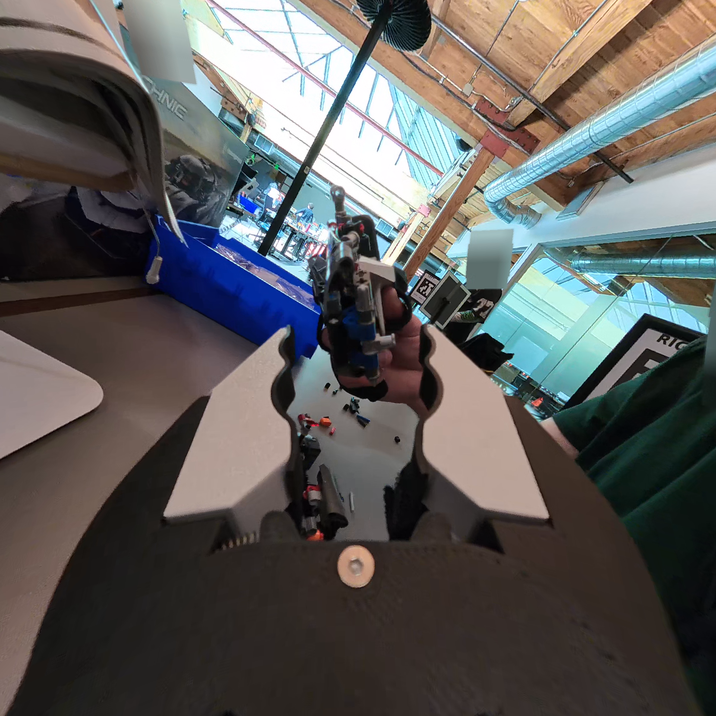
- the spot at x=610, y=192 range from camera: 3.24m
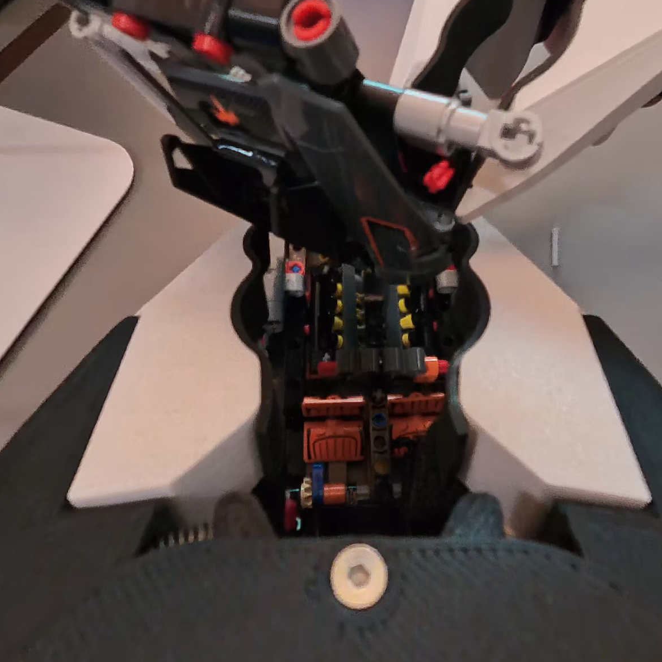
- the spot at x=250, y=56 range from camera: 0.06m
